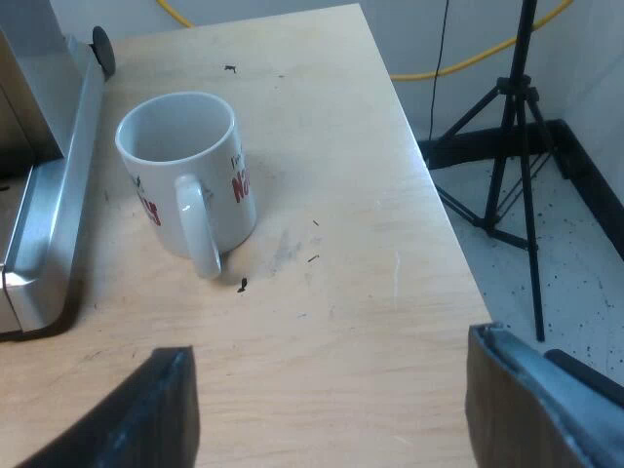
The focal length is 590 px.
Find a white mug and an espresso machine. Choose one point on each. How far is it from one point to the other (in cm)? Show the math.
White mug: at (178, 140), depth ≈ 45.6 cm
Espresso machine: at (53, 73), depth ≈ 47.4 cm
Offset across the image ≈ 11.7 cm
Depth offset = 47.4 - 45.6 = 1.8 cm
Total distance = sqrt(offset across the image^2 + depth offset^2) = sqrt(11.7^2 + 1.8^2) = 11.8 cm
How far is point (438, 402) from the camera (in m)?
0.357
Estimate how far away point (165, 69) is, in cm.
64.2
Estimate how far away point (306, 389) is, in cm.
37.0
